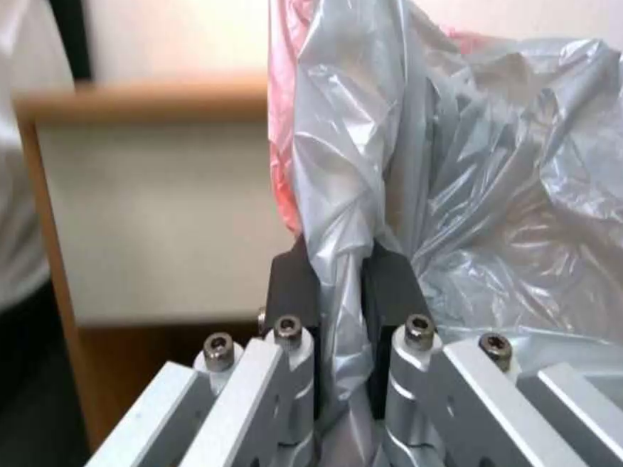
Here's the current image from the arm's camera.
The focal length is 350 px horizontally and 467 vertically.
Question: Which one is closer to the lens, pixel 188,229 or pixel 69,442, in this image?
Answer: Pixel 188,229.

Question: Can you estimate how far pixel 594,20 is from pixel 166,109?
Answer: 711 mm.

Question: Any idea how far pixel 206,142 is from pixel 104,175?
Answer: 90 mm.

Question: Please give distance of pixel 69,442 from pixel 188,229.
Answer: 290 mm.

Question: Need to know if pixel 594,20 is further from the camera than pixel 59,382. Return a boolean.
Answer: True

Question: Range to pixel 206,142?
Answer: 286 mm.

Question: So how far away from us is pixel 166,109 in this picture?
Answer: 265 mm.

